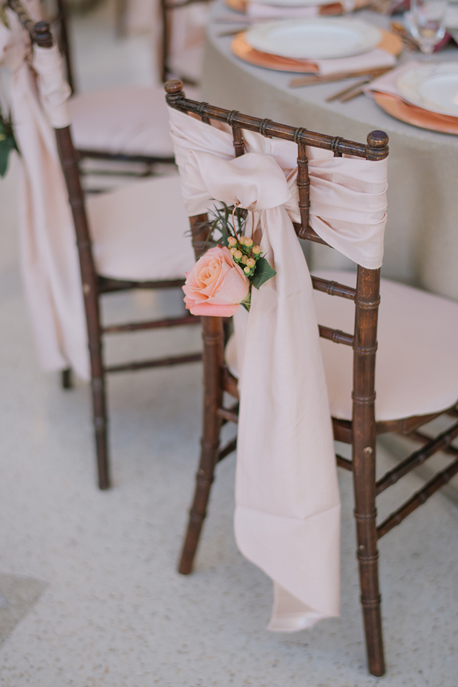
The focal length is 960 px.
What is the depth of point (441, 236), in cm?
161.8
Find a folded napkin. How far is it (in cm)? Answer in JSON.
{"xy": [356, 62], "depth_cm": 179.1}
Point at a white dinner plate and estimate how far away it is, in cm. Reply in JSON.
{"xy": [314, 38], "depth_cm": 191.1}
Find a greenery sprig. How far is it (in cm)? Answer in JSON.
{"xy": [238, 244], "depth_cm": 141.6}
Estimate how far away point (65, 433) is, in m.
2.183
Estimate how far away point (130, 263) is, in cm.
189.3
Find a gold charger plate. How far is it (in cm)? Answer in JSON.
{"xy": [297, 64], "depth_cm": 181.5}
